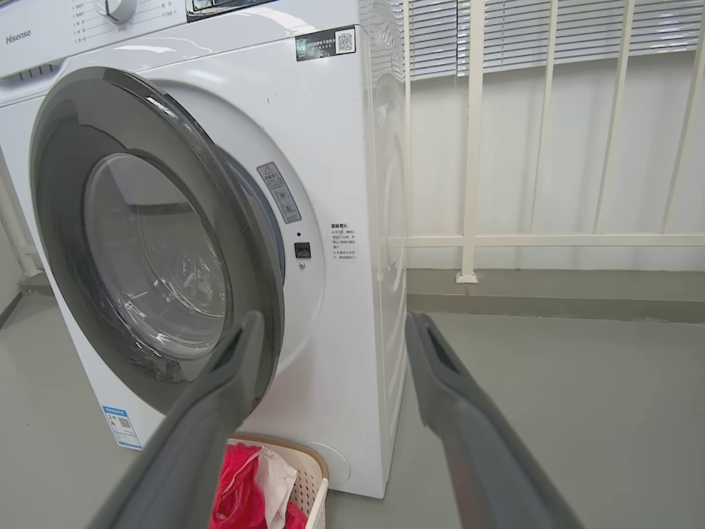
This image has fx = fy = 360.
is the point at column 128, row 260 further away than 100 centimetres from cam
(a) Yes
(b) No
(b)
is the point at column 609, row 355 further away than 200 centimetres from cam
(a) Yes
(b) No
(b)
is the point at column 620, row 225 further away than 200 centimetres from cam
(a) No
(b) Yes
(a)
is the point at column 23, row 262 further away than 400 centimetres from cam
(a) Yes
(b) No
(b)
is the point at column 662, row 145 further away than 50 centimetres from cam
(a) Yes
(b) No
(a)
